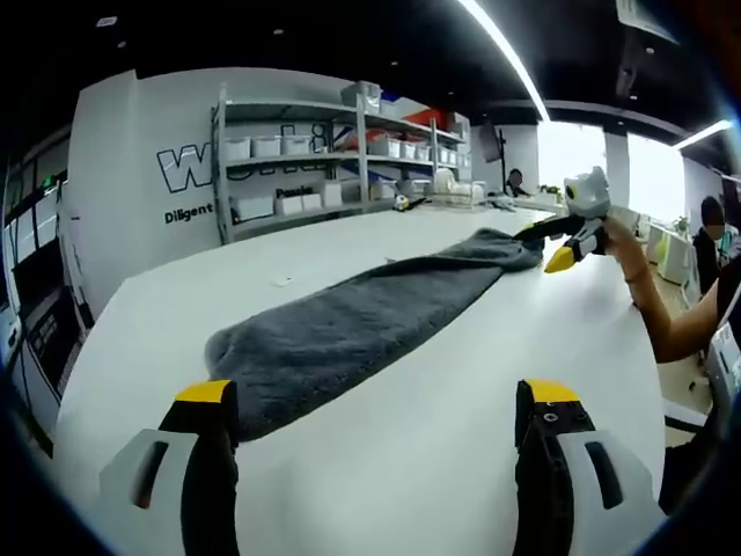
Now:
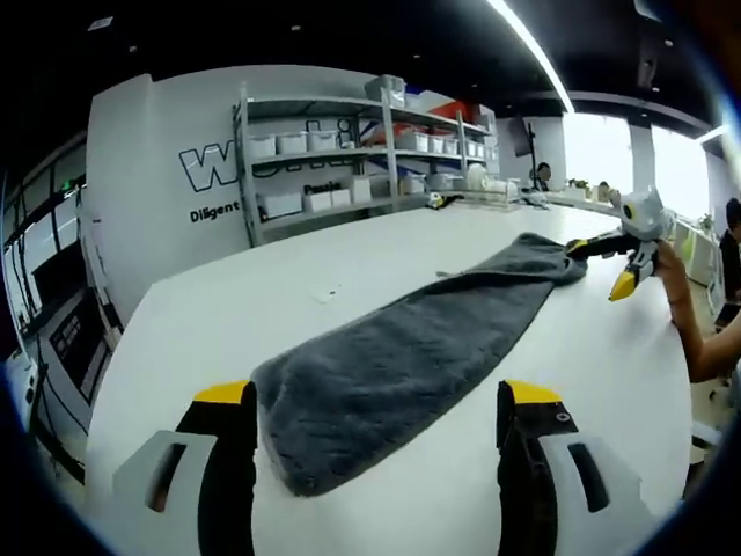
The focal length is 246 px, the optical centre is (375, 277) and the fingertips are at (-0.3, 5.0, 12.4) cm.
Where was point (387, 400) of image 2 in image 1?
[321, 356]
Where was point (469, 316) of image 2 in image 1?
[412, 293]
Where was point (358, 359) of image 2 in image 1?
[300, 326]
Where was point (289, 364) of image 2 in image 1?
[239, 330]
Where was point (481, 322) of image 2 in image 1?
[423, 298]
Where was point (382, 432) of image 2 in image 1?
[313, 382]
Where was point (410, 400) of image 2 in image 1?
[343, 356]
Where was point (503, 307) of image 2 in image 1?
[447, 286]
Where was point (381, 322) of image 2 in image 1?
[326, 298]
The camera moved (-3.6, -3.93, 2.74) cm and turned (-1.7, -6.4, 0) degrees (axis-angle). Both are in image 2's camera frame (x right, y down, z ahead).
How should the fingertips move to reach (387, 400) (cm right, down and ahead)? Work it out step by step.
In image 1: (321, 356)
Lens distortion: too large to triangulate
Estimated depth ≈ 19.4 cm
Right of the camera ≈ 1.0 cm
Down from the camera ≈ 10.6 cm
Offset = (right, down, depth) - fingertips = (1.0, 10.6, 19.4) - (-0.3, 5.0, 12.4) = (1.3, 5.6, 7.0) cm
Between the fingers? no
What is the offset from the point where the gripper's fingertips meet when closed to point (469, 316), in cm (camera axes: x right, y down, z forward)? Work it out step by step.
In image 1: (412, 293)
Lens distortion: too large to triangulate
Estimated depth ≈ 30.6 cm
Right of the camera ≈ 12.5 cm
Down from the camera ≈ 5.1 cm
Offset = (right, down, depth) - fingertips = (12.5, 5.1, 30.6) - (-0.3, 5.0, 12.4) = (12.8, 0.1, 18.2) cm
Between the fingers? no
